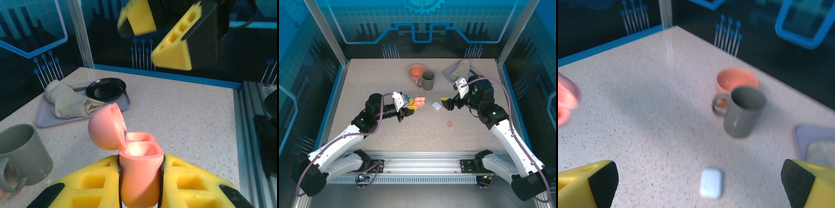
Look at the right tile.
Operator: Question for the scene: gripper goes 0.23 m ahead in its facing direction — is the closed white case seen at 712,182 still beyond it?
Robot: No.
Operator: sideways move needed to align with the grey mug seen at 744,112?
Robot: Right by 0.095 m.
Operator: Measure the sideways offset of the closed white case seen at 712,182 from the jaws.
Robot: Right by 0.027 m.
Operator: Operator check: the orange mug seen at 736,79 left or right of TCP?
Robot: Right.
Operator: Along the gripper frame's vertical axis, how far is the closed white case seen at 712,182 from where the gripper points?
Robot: Down by 0.216 m.
